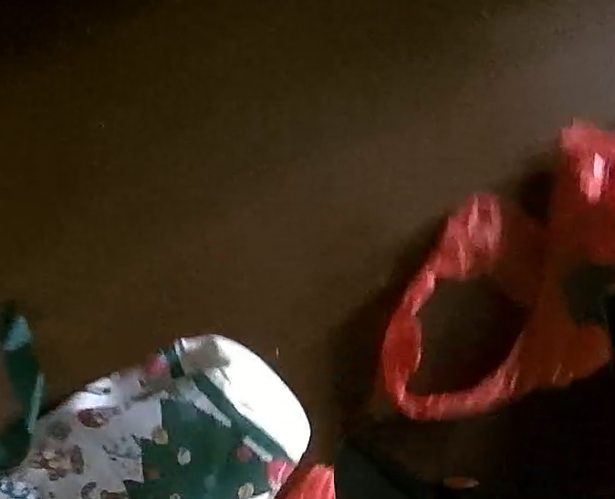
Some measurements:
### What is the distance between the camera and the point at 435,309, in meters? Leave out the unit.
0.359

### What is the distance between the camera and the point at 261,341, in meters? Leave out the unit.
0.339

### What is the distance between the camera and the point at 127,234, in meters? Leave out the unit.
0.327

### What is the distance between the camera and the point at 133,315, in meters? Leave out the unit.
0.326

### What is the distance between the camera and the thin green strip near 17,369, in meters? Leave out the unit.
0.311

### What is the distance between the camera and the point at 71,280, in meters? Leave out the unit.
0.320

